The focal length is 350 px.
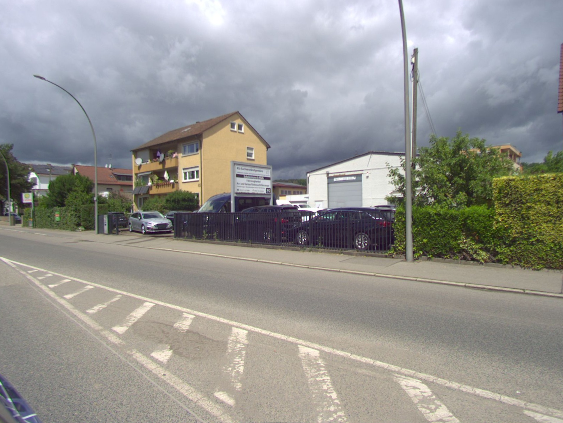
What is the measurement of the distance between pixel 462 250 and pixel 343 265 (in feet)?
10.3

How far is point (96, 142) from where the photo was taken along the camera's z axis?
24.5 m

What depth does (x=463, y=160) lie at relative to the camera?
32.0ft

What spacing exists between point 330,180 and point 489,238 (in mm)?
27721

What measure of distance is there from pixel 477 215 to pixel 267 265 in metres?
5.77

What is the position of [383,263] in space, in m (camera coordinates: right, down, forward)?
(2.83, 1.41, 9.81)

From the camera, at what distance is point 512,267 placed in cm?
872

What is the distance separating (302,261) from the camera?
10.8 m

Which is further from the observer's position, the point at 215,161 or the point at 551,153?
the point at 551,153

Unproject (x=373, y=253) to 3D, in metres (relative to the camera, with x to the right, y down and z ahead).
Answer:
(2.89, 1.27, 11.09)

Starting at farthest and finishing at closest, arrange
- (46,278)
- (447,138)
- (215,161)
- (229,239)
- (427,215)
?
1. (215,161)
2. (229,239)
3. (447,138)
4. (427,215)
5. (46,278)

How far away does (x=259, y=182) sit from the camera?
17329 millimetres

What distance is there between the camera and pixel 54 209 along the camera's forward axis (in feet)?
101

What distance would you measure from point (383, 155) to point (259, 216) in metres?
21.7

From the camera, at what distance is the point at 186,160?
3802 cm

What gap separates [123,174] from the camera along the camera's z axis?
72.5 m

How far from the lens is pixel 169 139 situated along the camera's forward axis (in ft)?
137

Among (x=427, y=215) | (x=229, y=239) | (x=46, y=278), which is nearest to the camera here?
(x=46, y=278)

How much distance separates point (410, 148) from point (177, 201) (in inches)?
1094

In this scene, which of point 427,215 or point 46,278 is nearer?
point 46,278

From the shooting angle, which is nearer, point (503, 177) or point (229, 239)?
point (503, 177)

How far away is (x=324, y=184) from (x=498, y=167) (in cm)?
2694

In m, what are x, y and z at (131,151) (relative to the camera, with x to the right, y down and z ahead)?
(-19.29, -7.47, 44.98)
